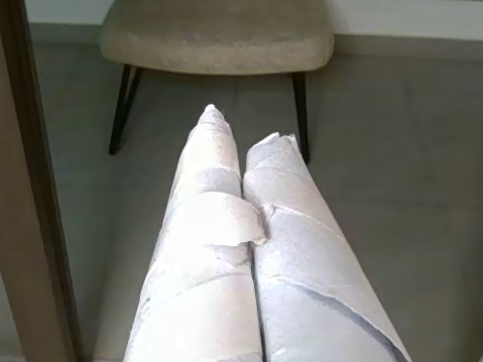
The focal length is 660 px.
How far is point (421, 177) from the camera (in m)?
1.892
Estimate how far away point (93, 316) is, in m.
1.554
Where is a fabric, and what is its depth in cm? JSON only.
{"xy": [194, 23], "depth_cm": 180.2}
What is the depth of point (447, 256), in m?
1.681
